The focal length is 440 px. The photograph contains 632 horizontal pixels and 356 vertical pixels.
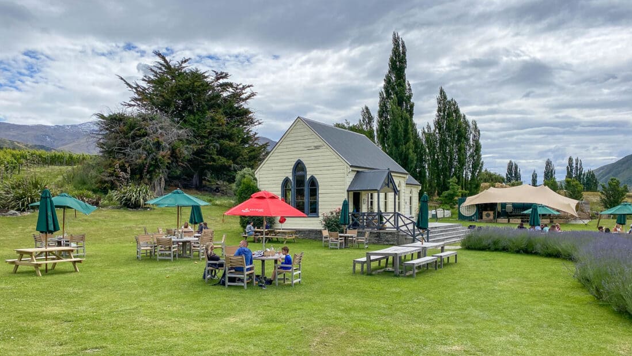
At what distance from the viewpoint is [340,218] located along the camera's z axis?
20264 mm

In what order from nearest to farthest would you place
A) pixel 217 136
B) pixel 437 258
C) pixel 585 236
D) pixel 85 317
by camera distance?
pixel 85 317
pixel 437 258
pixel 585 236
pixel 217 136

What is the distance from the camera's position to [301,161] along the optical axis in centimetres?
2359

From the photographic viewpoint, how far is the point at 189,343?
247 inches

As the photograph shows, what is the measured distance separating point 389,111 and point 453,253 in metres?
26.9

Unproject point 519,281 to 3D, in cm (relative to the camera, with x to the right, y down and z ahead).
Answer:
(524, 267, 1144)

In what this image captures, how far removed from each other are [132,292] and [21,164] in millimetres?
31489

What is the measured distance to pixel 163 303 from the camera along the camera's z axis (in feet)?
28.2

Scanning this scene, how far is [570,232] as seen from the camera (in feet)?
57.9

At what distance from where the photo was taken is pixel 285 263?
10759mm

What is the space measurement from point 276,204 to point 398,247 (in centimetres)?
406

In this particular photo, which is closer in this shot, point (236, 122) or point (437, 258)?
point (437, 258)

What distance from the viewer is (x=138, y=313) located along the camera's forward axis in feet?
25.7

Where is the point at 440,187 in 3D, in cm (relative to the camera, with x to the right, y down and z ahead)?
(1232, 97, 4380)

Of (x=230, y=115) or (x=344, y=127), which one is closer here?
(x=230, y=115)

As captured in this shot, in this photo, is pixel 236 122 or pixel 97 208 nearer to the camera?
pixel 97 208

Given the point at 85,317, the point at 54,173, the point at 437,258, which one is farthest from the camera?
the point at 54,173

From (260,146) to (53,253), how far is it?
29.7 m

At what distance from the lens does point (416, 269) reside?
13.3 m

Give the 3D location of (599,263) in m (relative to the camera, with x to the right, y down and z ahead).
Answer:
(6.15, 1.85, 9.62)

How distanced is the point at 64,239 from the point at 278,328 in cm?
1130

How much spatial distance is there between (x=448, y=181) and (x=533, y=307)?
34712 millimetres

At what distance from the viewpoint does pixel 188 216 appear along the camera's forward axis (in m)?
27.4
